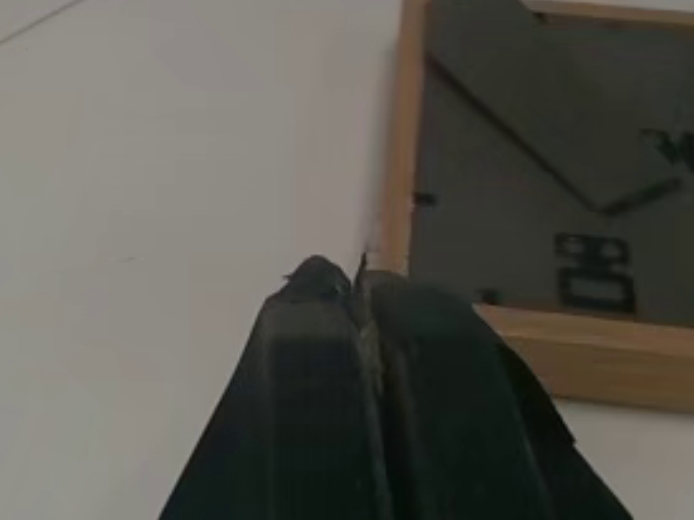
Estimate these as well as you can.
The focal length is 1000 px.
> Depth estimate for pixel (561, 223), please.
approximately 10.7 in
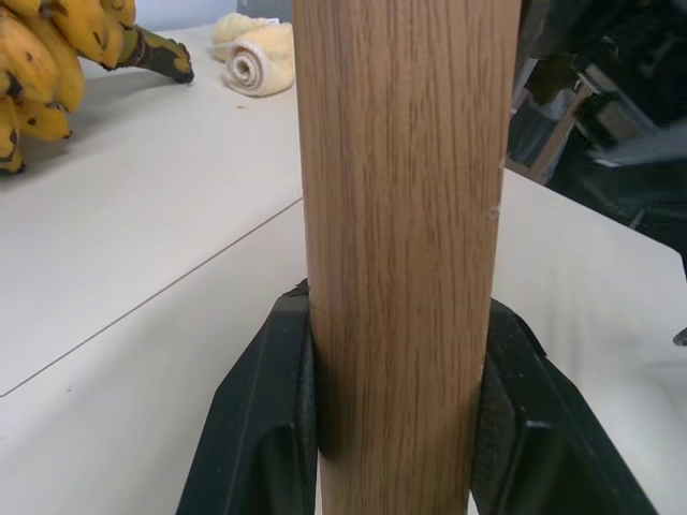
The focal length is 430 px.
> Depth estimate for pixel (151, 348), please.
approximately 9.8 in
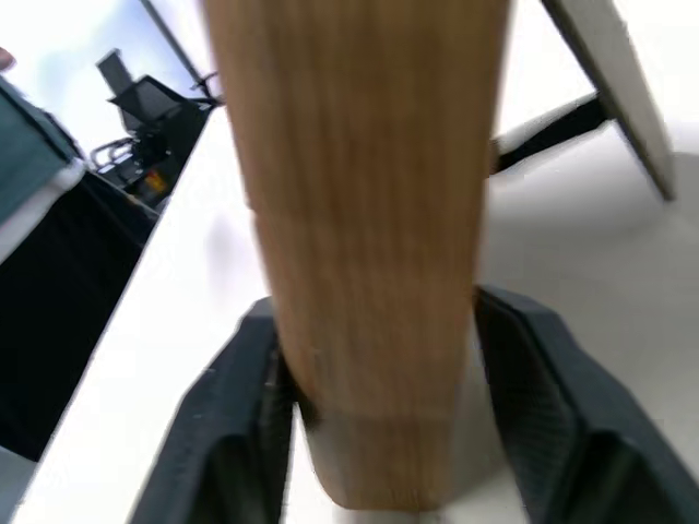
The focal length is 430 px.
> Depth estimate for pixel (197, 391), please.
approximately 2.5 in
